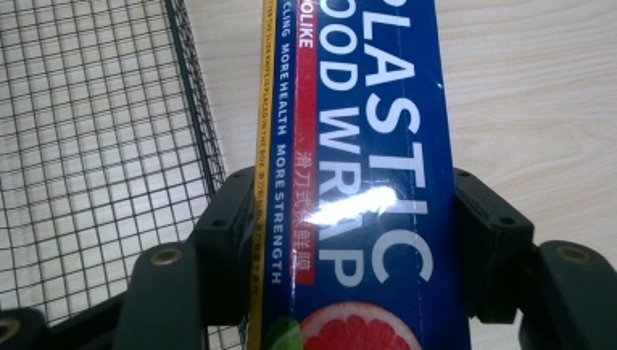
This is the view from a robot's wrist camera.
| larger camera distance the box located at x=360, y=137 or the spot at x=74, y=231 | the spot at x=74, y=231 |
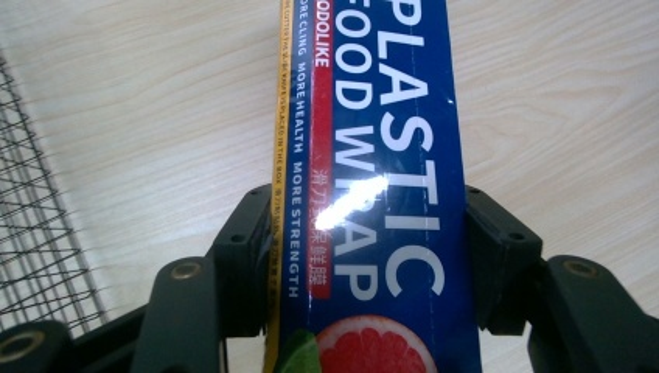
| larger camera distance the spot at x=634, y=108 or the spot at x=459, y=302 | the spot at x=634, y=108 |
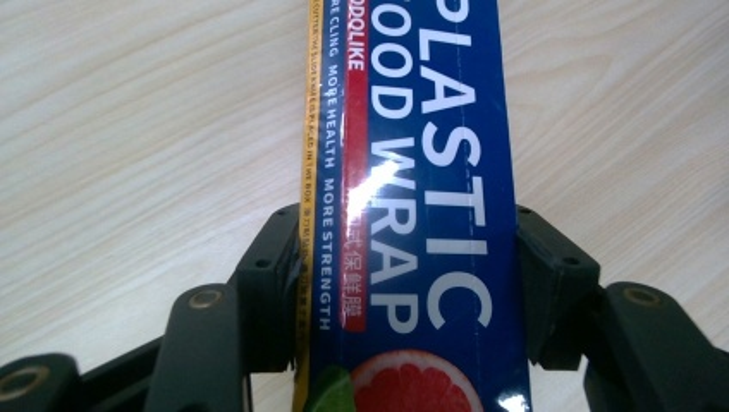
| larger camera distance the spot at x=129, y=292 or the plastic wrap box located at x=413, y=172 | the spot at x=129, y=292 |
